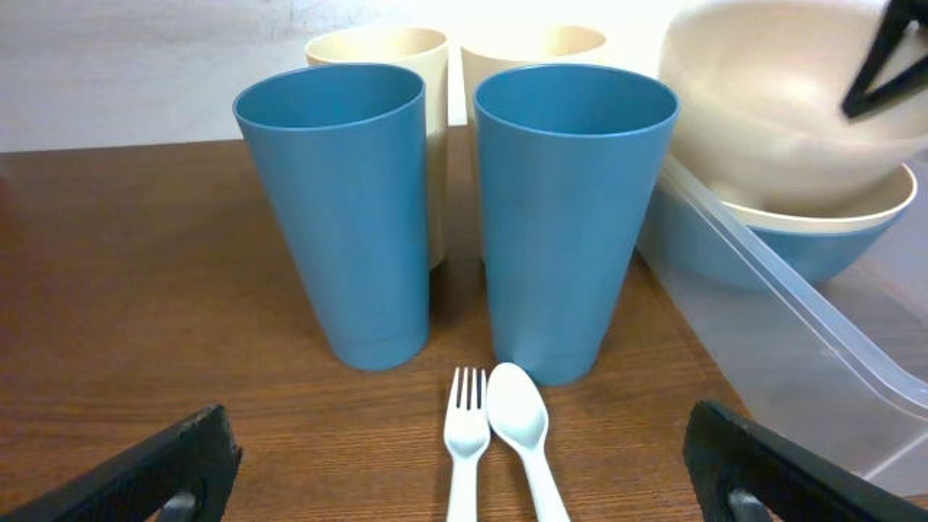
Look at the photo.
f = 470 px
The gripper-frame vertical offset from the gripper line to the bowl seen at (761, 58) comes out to 0.06 m up.
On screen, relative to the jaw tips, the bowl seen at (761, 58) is higher.
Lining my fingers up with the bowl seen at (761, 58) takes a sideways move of 0.20 m to the right.
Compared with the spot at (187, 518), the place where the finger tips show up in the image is higher.
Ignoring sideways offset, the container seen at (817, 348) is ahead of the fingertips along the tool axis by 0.10 m.
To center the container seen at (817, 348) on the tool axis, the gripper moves 0.16 m to the right and 0.05 m down.
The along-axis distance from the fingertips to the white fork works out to 0.13 m.
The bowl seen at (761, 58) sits 0.31 m from the camera.
